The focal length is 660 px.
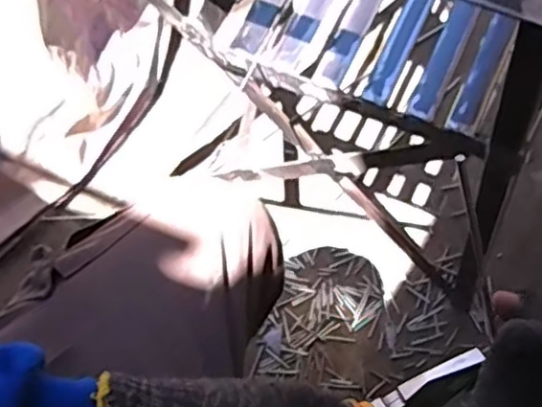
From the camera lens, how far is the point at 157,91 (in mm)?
1063

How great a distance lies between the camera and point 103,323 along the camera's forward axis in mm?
491

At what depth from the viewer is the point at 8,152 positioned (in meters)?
0.971

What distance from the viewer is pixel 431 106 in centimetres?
53.5

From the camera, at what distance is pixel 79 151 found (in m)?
1.006

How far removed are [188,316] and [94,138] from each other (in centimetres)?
56.4

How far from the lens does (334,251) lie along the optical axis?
928mm

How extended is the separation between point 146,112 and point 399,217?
1.337 feet

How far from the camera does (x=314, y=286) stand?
2.968 feet

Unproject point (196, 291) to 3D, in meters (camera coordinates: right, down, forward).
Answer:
(-0.055, 0.068, 0.509)

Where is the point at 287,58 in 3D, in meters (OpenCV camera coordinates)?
(0.017, -0.116, 0.572)

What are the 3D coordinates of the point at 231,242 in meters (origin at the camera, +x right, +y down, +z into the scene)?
(-0.030, 0.033, 0.532)

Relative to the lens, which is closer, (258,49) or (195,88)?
(258,49)

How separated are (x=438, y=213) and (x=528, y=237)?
133 millimetres

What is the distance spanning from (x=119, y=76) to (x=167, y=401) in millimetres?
772

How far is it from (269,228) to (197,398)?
0.905 feet

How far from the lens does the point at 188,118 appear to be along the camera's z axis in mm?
1014

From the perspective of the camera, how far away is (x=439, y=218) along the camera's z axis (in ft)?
3.075

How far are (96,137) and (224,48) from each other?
1.537 ft
